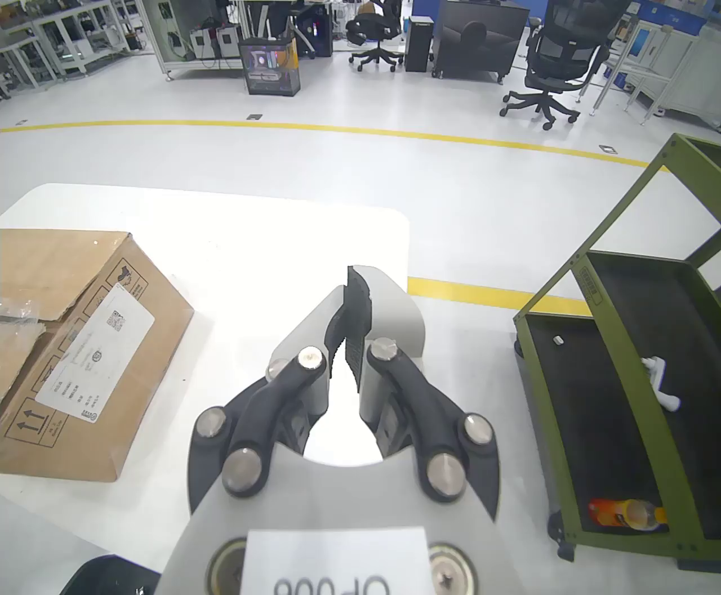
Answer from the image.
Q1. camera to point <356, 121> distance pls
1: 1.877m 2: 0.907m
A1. 1

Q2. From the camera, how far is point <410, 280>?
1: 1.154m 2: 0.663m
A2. 1

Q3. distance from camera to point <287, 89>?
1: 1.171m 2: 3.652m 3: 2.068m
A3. 3

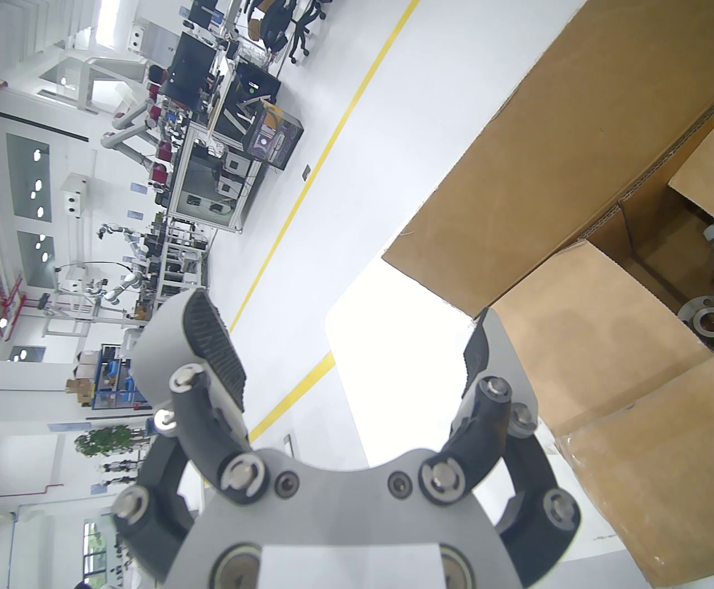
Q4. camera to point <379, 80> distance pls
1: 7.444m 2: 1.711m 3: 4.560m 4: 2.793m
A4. 2

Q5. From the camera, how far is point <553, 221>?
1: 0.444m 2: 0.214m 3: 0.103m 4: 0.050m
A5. 2

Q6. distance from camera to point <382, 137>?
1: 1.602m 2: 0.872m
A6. 1

